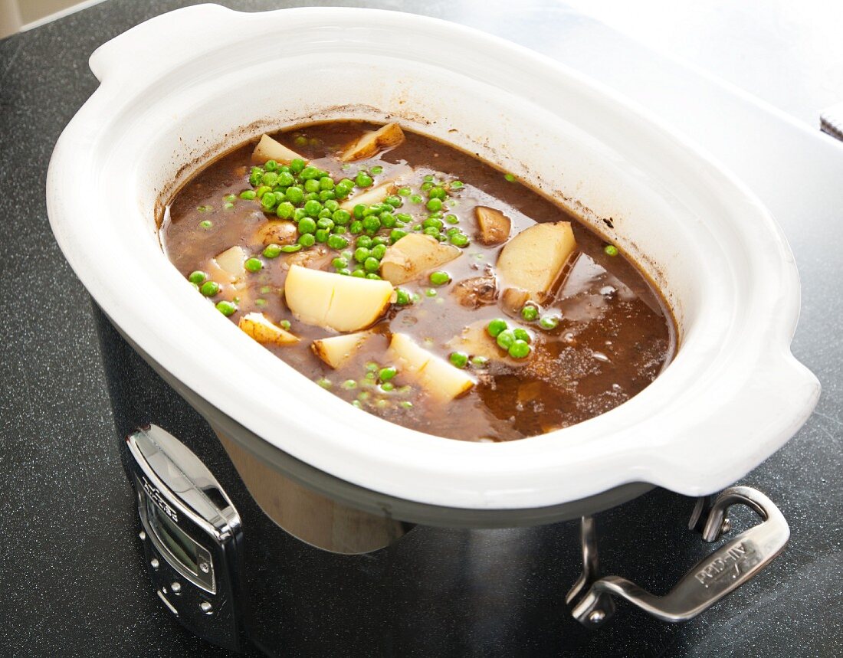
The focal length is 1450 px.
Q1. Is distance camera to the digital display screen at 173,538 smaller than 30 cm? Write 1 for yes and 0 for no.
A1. 0

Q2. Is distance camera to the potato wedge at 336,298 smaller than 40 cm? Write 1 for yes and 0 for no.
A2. 0

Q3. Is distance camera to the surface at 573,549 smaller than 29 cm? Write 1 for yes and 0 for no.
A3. 0

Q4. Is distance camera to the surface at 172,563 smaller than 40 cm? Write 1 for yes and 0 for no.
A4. 0

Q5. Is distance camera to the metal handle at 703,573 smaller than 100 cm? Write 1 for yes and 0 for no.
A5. 1

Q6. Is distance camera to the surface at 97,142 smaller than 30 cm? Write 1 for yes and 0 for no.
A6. 0

